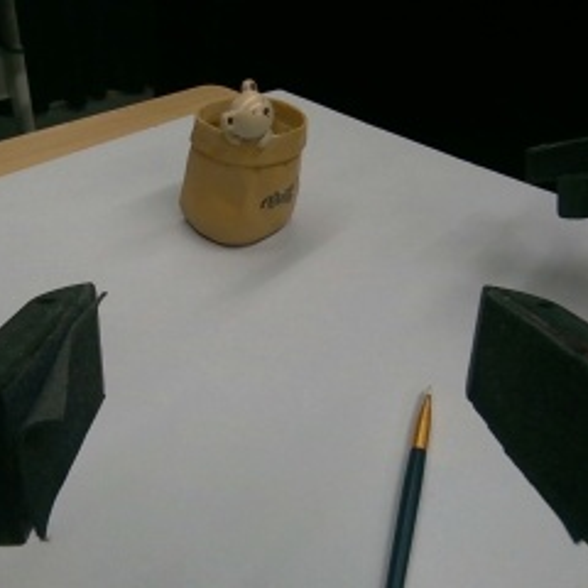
Question: What gripper opening do I need for the tan pouch-shaped holder? No need to be exact.
Answer: Around 8 centimeters, I'd say.

Question: The tan pouch-shaped holder is how far from the camera? No need to be exact.
Answer: Around 34 centimeters.

